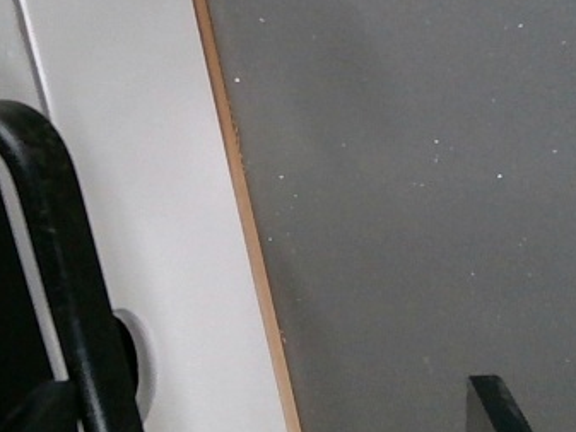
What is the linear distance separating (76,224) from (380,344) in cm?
19.0

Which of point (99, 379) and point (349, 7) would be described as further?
point (349, 7)

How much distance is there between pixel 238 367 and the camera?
276mm

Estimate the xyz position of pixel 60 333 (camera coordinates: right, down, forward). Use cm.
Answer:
(-4.9, 2.5, 14.6)

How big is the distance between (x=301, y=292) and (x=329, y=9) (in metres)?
0.128

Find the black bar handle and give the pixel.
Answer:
(48, 250)

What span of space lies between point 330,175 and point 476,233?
0.218 ft

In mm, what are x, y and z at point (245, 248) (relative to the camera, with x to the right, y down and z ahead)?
(-19, 14, 295)

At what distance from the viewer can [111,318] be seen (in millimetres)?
154

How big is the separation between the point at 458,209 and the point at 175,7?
0.464 ft

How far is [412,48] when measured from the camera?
0.263 meters

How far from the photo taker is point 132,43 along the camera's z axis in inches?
8.99

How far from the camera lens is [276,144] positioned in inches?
11.58

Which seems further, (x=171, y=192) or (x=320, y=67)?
(x=320, y=67)

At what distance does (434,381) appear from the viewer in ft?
0.984

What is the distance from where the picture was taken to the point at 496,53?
0.253 metres

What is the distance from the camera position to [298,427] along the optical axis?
0.325 meters
